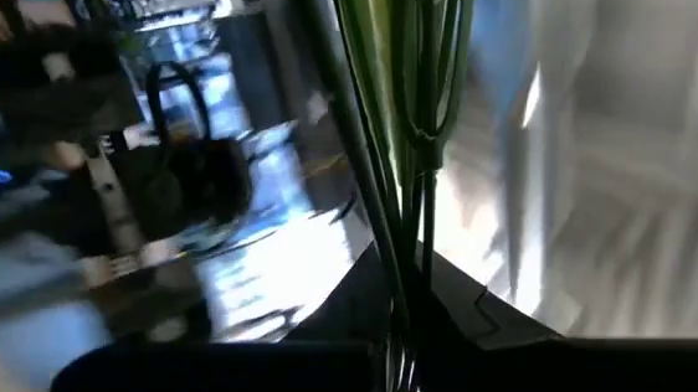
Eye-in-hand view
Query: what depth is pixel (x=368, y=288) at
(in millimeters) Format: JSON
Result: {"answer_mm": 75}
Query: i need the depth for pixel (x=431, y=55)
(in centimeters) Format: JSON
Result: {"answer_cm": 7.7}
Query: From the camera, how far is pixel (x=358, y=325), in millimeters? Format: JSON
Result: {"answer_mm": 62}
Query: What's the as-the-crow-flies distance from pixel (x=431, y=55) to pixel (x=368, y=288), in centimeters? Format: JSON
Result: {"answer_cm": 4.6}
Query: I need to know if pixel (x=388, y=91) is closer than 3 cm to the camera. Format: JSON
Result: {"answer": false}
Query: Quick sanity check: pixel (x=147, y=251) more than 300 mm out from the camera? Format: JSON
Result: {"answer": false}
